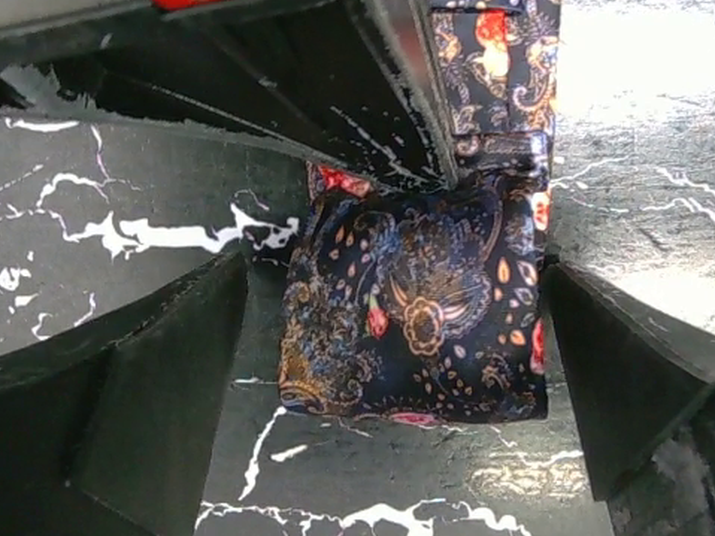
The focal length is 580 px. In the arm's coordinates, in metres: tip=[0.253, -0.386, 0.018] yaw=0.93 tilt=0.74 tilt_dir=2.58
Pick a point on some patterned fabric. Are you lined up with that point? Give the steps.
Patterned fabric: at (414, 326)
Going straight down, the gripper lands at: (400, 273)
Error right in the image ≈ 0.005 m
Error up in the image ≈ 0.000 m
Image right, in the arm's axes = (cos(yaw), sin(yaw)) = (cos(0.93), sin(0.93)) = (0.598, 0.802)
Image up, in the arm's axes = (-sin(yaw), cos(yaw)) = (-0.802, 0.598)
Move = error right × image right + error up × image up = 0.005 × (0.598, 0.802) + 0.000 × (-0.802, 0.598) = (0.003, 0.004) m
Goal = tip + move = (0.253, -0.386) + (0.003, 0.004) = (0.256, -0.382) m
Distance to move = √(0.003² + 0.004²) = 0.005 m
Lined up (within 0.02 m)? 0.005 < 0.02, so yes
